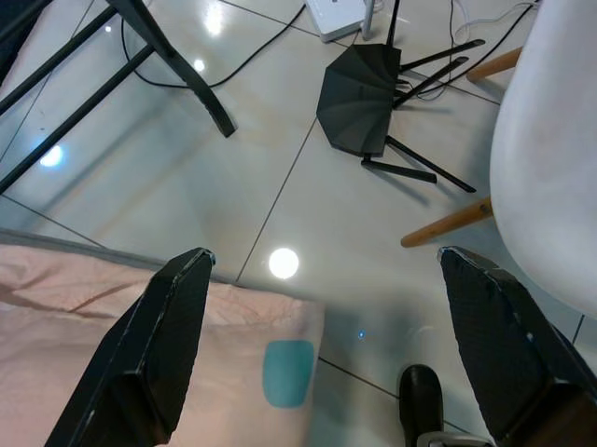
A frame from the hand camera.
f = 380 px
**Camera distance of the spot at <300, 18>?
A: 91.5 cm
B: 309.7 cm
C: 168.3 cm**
A: 91.5 cm

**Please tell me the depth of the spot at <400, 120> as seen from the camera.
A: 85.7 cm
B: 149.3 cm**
A: 85.7 cm

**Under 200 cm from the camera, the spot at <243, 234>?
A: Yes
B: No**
A: Yes

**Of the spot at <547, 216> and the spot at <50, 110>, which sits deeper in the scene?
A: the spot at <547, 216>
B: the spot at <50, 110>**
B: the spot at <50, 110>

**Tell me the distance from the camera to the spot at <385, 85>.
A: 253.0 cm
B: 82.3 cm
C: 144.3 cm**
B: 82.3 cm

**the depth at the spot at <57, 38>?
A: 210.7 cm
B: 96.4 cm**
B: 96.4 cm

